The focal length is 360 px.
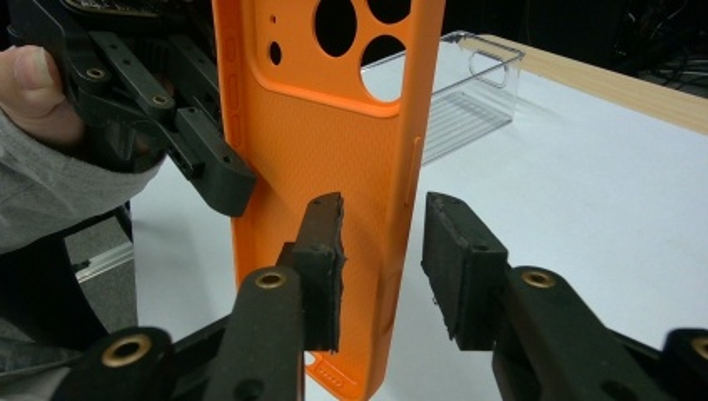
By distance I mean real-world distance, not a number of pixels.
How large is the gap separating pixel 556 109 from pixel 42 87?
42.8 cm

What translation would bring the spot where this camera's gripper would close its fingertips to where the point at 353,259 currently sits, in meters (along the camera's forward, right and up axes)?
(0.014, -0.009, -0.012)

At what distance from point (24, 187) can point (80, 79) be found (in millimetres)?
174

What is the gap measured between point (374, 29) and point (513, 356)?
0.083 m

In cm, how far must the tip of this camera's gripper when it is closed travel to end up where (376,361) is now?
5.2

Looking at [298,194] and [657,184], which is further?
[657,184]

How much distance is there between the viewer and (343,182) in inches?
4.62

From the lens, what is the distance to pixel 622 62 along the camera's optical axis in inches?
58.09

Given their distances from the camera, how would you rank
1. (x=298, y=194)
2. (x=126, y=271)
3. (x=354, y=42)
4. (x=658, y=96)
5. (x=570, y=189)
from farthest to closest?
(x=126, y=271), (x=658, y=96), (x=570, y=189), (x=298, y=194), (x=354, y=42)

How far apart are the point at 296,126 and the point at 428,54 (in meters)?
0.052

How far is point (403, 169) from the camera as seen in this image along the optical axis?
0.313 ft

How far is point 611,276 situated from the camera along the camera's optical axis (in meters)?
0.243

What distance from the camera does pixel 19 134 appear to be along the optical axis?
0.629 feet

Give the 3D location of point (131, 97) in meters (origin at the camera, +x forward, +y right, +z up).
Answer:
(0.136, -0.084, 0.039)

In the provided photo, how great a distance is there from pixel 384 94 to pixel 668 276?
345mm

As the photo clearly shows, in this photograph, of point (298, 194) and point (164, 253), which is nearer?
point (298, 194)

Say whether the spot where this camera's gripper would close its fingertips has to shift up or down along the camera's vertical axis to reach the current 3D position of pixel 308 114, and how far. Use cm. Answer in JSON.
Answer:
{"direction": "up", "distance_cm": 3.6}

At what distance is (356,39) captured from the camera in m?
0.097

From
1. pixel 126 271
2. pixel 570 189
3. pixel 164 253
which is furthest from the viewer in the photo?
pixel 126 271

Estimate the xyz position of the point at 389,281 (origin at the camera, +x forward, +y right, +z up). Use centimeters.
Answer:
(10.3, 1.1, -2.3)

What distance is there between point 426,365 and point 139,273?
0.838 ft

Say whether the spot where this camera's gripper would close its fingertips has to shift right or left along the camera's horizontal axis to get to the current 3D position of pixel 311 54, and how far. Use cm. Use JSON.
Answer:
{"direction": "left", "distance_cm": 2.1}

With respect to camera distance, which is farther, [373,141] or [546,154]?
[546,154]

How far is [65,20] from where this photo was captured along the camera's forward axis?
0.138 meters

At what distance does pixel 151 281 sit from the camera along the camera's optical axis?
30.9cm

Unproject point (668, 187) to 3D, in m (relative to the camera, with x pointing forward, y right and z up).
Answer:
(0.288, 0.253, 0.010)

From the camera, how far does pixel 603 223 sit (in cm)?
27.4
